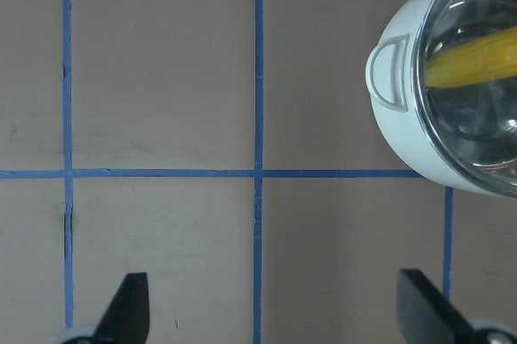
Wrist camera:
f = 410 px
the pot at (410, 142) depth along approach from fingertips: 24.8 cm.
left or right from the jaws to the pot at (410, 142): Right.
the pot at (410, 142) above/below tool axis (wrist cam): Up by 2.4 cm.
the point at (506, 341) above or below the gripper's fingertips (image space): Below.
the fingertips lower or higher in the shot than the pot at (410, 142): Lower.
